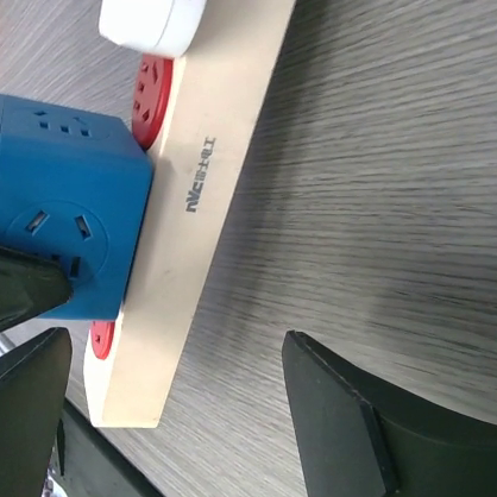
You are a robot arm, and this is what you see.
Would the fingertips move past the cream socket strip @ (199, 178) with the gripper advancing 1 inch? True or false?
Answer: false
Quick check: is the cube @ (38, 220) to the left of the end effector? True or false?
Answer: true
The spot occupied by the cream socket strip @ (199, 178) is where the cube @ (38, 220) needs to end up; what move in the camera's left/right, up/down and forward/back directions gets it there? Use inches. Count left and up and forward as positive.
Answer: (-1.8, 0.6, 0.5)
